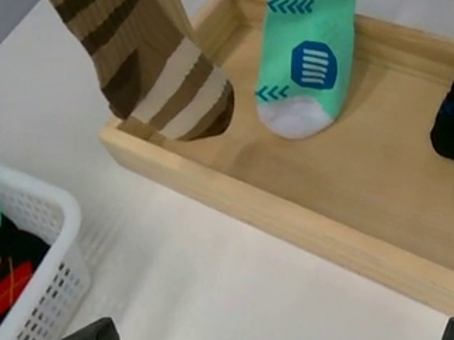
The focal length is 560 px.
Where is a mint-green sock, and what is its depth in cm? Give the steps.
Location: (309, 26)
Opposite edges: (266, 19), (352, 26)
Span in pixels = sqrt((352 - 266)^2 + (26 - 19)^2) = 86 px
Physical span: about 8.3 cm
Distance from the camera = focal length * physical span / span in pixels = 560 * 8.3 / 86 = 54.0 cm
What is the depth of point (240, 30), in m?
0.64
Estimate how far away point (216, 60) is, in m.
0.62
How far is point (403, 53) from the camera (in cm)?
54.8
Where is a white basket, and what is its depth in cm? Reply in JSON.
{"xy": [41, 207], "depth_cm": 47.5}
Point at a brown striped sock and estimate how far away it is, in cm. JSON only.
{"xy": [158, 80], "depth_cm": 38.1}
